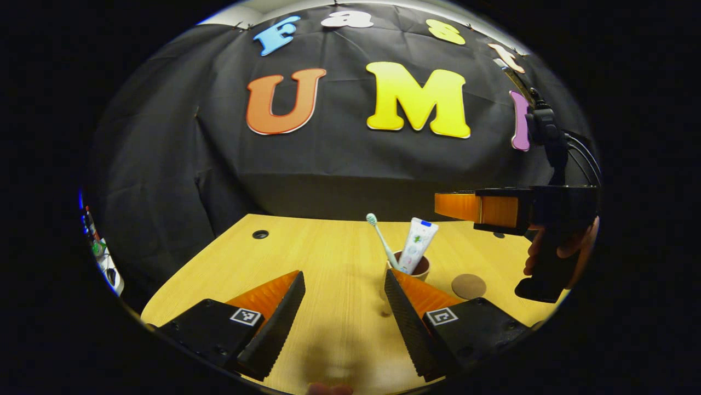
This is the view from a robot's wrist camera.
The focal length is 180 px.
If I'm looking through this camera, how far away is the counter located at (328, 258)?
Options: 38.5 cm | 71.6 cm | 20.7 cm
Answer: 38.5 cm
If I'm looking through this camera, how far away is the coaster located at (468, 286)?
Options: 42.9 cm | 26.8 cm
Answer: 26.8 cm
If I'm looking through this camera, how far away is the spot at (300, 97)?
Options: 30.0 cm | 44.4 cm | 20.3 cm | 65.7 cm
Answer: 44.4 cm
If I'm looking through this camera, how far away is the cup located at (420, 269)?
Options: 174.0 cm | 48.7 cm | 92.0 cm | 25.8 cm
Answer: 25.8 cm
